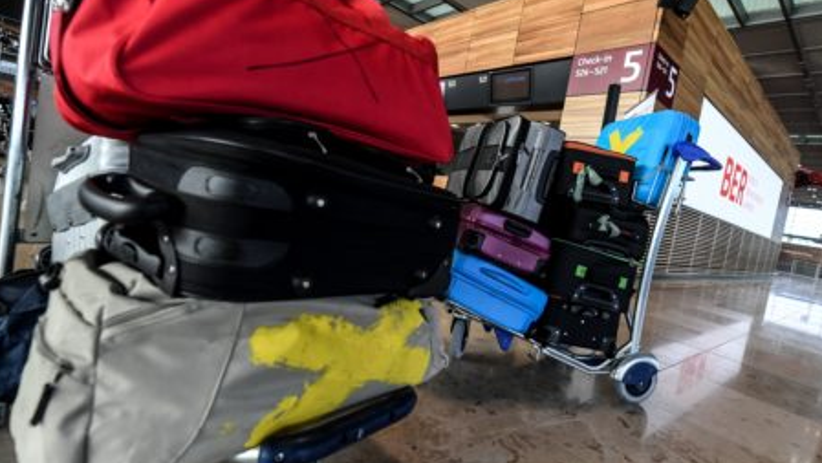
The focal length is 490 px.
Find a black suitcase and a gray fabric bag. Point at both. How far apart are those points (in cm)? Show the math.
Black suitcase: at (275, 218), depth ≈ 84.8 cm
Gray fabric bag: at (187, 383), depth ≈ 81.8 cm
Offset across the image ≈ 30.4 cm
Depth offset = 84.8 - 81.8 = 3.0 cm
Distance = √(offset across the image² + depth offset²) = √(30.4² + 3.0²) = 30.5 cm
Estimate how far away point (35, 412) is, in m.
0.756
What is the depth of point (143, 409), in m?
0.785
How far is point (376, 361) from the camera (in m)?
1.028
